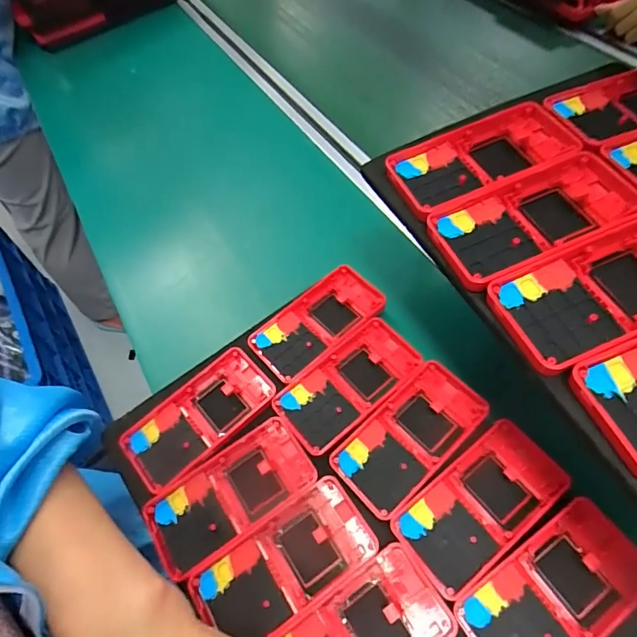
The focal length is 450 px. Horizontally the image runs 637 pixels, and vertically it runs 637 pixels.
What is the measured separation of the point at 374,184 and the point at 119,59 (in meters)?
0.633

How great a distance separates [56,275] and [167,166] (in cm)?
48.5

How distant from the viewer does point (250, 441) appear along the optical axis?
0.355 meters

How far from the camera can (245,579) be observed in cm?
35.4

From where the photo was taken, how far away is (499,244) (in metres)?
0.277

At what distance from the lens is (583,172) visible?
0.299 metres

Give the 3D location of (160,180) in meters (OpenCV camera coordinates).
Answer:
(-0.334, -0.291, 0.942)

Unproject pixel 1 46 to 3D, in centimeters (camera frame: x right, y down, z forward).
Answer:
(-55.3, -47.5, 77.9)

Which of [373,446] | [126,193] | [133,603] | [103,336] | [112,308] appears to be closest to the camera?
[133,603]

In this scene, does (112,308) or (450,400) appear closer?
(450,400)

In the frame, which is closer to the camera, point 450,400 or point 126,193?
point 450,400

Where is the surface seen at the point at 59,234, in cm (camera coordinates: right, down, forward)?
(-60.2, -19.5, 103.6)

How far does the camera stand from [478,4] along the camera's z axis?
807 millimetres

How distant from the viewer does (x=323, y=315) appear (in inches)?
17.13

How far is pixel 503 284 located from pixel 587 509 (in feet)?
0.583

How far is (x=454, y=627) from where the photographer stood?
0.275 m

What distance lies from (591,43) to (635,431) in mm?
778

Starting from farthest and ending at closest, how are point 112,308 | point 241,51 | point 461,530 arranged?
1. point 112,308
2. point 241,51
3. point 461,530

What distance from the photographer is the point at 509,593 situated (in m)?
0.287

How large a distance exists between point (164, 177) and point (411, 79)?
0.615 m

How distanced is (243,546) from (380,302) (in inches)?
8.95

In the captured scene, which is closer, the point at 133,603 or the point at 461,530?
the point at 133,603

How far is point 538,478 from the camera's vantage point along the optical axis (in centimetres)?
32.1
